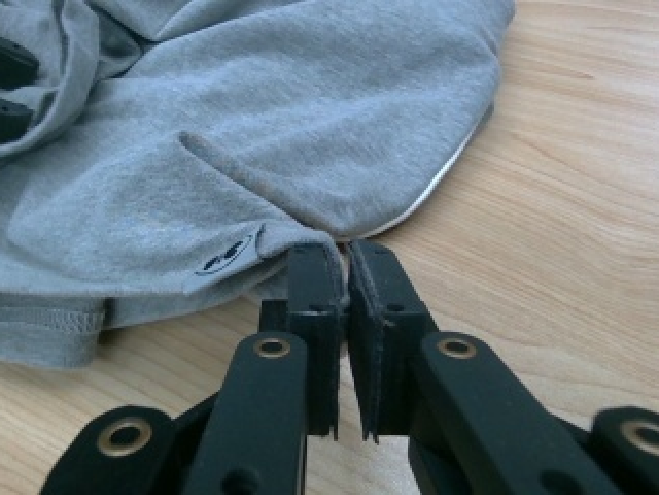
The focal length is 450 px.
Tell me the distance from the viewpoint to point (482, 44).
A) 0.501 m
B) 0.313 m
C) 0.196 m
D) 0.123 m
C
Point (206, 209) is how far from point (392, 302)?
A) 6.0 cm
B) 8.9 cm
B
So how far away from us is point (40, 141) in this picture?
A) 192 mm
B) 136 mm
A
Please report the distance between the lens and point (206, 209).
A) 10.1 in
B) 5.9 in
B
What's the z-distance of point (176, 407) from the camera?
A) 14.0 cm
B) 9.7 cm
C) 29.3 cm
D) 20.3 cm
A
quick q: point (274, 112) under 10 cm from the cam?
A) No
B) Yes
A
